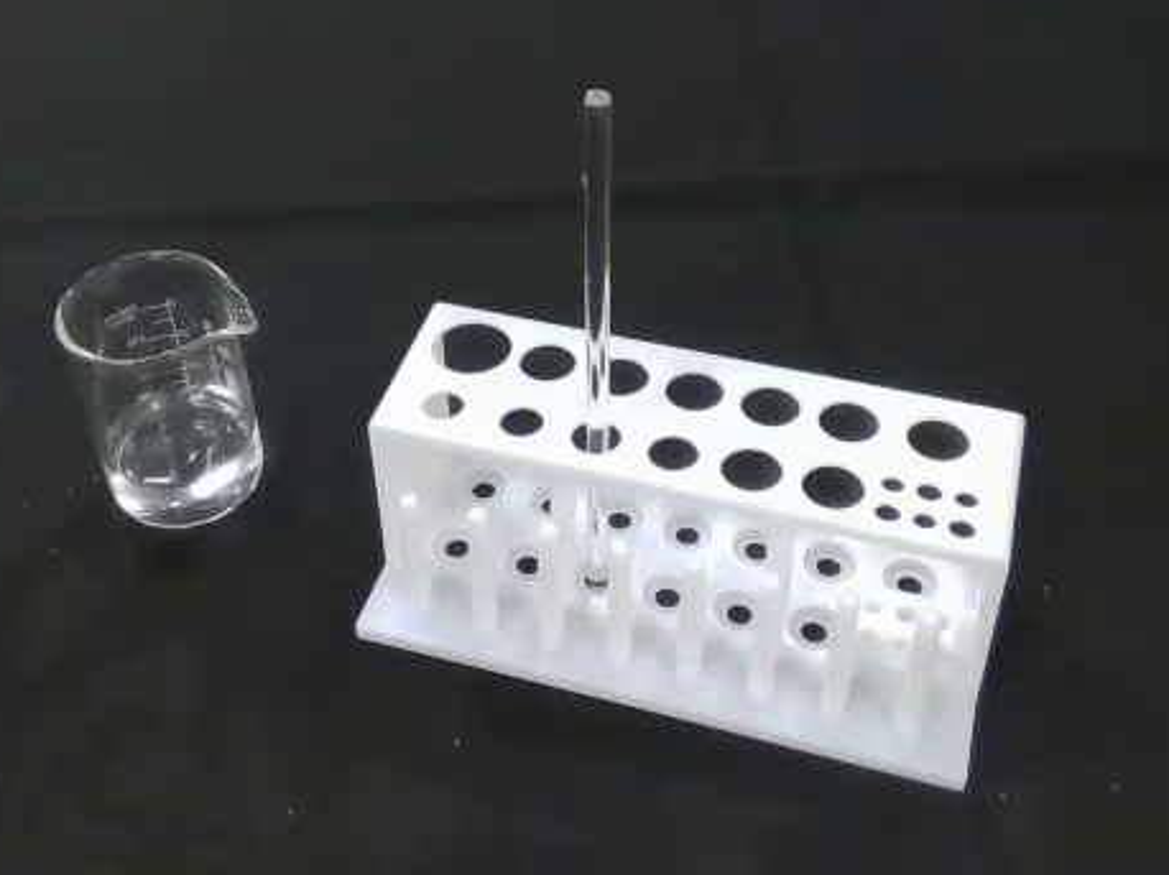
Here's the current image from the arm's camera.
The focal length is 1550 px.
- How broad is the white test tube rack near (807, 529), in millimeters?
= 130
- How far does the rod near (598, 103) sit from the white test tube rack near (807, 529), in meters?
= 0.18
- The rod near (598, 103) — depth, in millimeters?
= 439
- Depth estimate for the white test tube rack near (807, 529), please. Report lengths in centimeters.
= 53
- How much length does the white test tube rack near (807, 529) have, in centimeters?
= 23
